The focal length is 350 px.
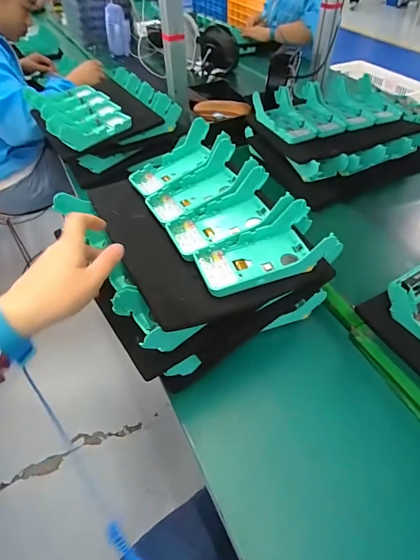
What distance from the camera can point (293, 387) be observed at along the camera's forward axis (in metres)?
0.535

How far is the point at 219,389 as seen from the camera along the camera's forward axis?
0.544m

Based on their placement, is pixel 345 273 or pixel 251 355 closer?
pixel 251 355

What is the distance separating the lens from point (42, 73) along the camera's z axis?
1.267m

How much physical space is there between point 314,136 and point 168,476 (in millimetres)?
1065

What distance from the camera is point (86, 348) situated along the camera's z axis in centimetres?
121.8

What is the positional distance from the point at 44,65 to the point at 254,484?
1477 mm

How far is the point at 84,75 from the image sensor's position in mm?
1141

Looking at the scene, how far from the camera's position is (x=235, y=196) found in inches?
20.86

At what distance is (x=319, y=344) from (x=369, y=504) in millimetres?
215

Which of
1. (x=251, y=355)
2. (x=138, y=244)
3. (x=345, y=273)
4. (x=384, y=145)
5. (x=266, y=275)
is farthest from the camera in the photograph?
(x=384, y=145)

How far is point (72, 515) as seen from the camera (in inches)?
41.17

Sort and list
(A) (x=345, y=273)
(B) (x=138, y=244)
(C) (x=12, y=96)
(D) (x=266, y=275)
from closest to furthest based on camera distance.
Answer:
(D) (x=266, y=275)
(B) (x=138, y=244)
(A) (x=345, y=273)
(C) (x=12, y=96)

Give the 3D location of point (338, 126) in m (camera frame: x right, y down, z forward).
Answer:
(0.293, -0.349, 0.795)

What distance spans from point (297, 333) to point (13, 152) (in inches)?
44.14

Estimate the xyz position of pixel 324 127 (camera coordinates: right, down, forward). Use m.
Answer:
(0.257, -0.342, 0.785)

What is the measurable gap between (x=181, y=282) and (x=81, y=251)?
0.134m

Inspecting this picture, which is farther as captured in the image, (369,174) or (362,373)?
(369,174)

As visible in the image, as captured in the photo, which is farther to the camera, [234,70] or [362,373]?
[234,70]

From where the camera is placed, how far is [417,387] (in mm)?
470

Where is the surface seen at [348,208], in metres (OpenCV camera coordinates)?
(0.292, -0.151, 0.738)

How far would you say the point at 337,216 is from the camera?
0.730 m

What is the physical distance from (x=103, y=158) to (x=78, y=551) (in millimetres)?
1092
